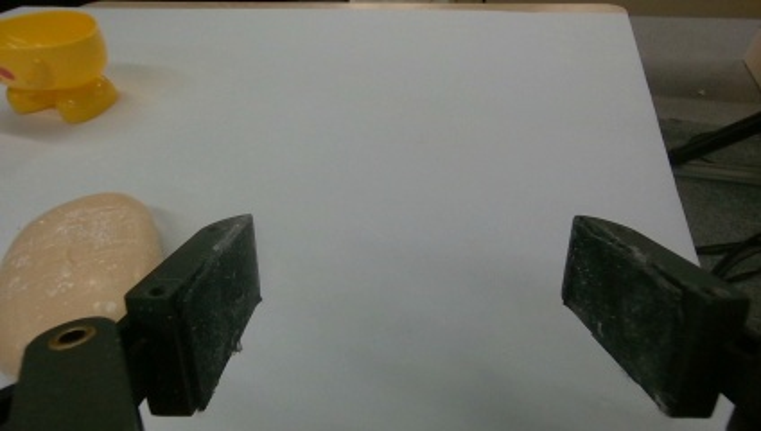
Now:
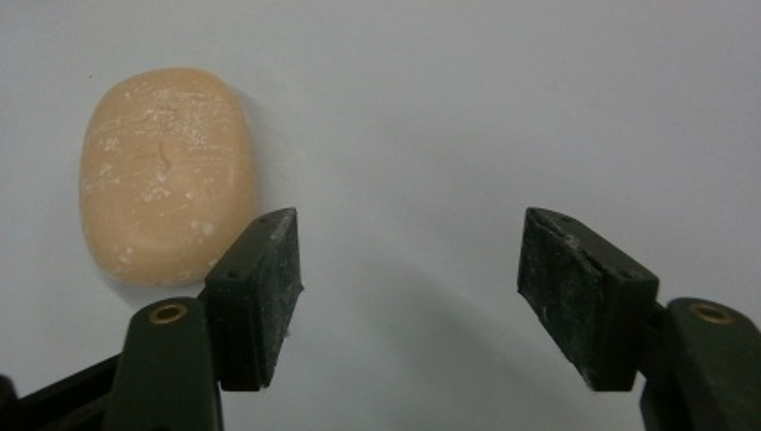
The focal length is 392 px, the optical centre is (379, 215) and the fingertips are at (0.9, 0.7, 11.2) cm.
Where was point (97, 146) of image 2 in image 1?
[9, 266]
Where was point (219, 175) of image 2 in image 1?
[123, 261]
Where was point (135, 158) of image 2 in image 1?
[43, 266]
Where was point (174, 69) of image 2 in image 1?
[88, 196]
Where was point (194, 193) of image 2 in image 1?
[97, 280]
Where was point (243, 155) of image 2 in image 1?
[148, 244]
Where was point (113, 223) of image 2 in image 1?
[17, 323]
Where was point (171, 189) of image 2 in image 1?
[75, 281]
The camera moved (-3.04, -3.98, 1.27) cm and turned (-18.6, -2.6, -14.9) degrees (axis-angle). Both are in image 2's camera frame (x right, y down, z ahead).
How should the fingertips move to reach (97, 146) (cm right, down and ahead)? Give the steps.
Match in image 1: (9, 266)
Lens distortion: small
Without the rotation = (9, 266) rotated by (18.6, 2.6, 14.9) degrees = (40, 43)
Parallax in y = 43 - 146 = -103 px
Pixels from centre = 43 - 215 = -172 px
Depth = (focal length × move down - pixels from centre × move ahead) / parallax = (392 × (-3.98) - (-172) × 1.27) / (-103) = (-1560.16 - (-218.44)) / (-103) = -1341.72 / (-103) = 13.0 cm
Right of the camera = (x - centre x) × depth / focal length = (97 - 379) × 13.0 / 392 = -9.4 cm
Down from the camera = (y - centre y) × depth / focal length = (146 - 215) × 13.0 / 392 = -2.3 cm
Offset = (right, down, depth) - fingertips = (-9.4, -2.3, 13.0) - (0.9, 0.7, 11.2) = (-10.3, -3.0, 1.8) cm
Between the fingers? no
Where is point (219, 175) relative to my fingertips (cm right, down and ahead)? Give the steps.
Match in image 1: (123, 261)
Lens distortion: small
Without the rotation = (123, 261) rotated by (18.6, 2.6, 14.9) degrees = (151, 67)
Parallax in y = 67 - 175 = -108 px
Pixels from centre = 67 - 215 = -148 px
Depth = (focal length × move down - pixels from centre × move ahead) / parallax = (392 × (-3.98) - (-148) × 1.27) / (-108) = (-1560.16 - (-187.96)) / (-108) = -1372.2 / (-108) = 12.7 cm
Right of the camera = (x - centre x) × depth / focal length = (219 - 379) × 12.7 / 392 = -5.2 cm
Down from the camera = (y - centre y) × depth / focal length = (175 - 215) × 12.7 / 392 = -1.3 cm
Offset = (right, down, depth) - fingertips = (-5.2, -1.3, 12.7) - (0.9, 0.7, 11.2) = (-6.1, -2.0, 1.5) cm
Between the fingers? no
